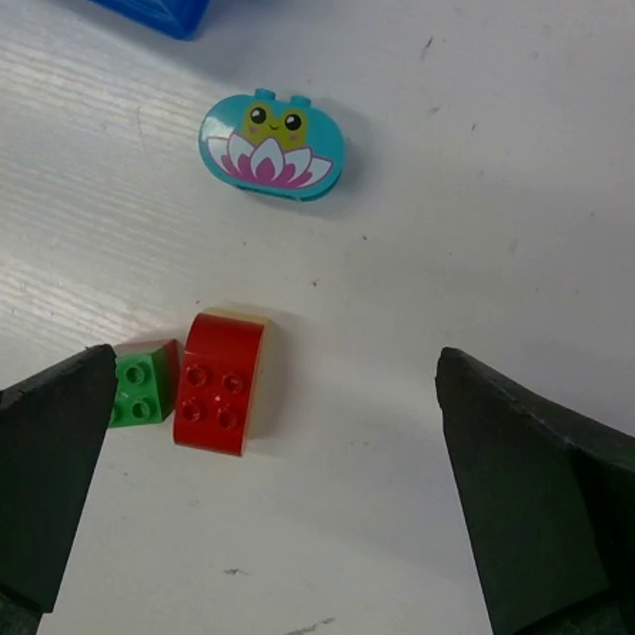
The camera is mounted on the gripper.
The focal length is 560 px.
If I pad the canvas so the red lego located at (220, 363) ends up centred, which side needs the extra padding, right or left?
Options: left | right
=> left
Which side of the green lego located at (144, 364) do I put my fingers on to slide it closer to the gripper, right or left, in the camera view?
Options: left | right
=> left
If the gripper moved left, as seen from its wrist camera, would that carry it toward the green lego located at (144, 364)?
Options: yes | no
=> yes
